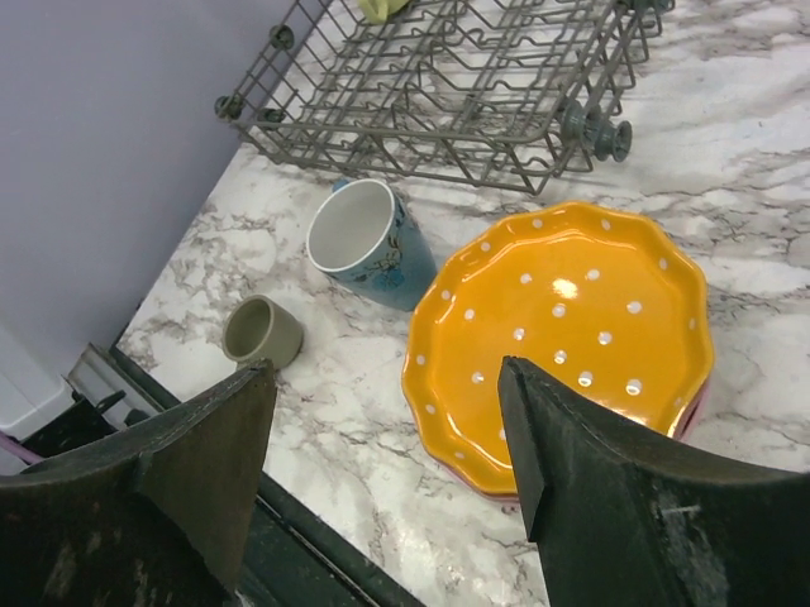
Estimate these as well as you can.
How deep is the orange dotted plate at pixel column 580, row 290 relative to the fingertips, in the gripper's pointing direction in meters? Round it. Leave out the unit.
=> 0.13
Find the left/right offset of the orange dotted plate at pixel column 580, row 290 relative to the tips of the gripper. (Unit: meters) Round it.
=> 0.12 right
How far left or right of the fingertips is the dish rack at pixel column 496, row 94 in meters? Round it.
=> 0.10 right
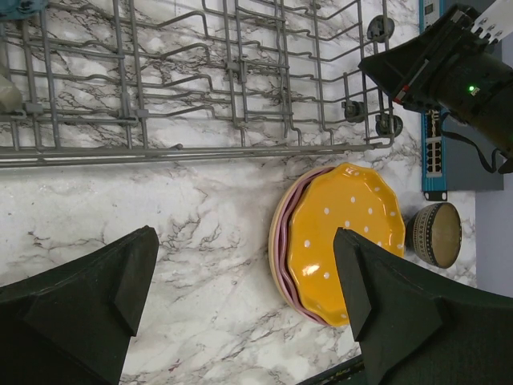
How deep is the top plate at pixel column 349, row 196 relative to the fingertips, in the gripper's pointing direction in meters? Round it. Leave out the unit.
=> 0.17
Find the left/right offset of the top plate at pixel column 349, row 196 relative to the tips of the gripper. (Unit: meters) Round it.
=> 0.12 right
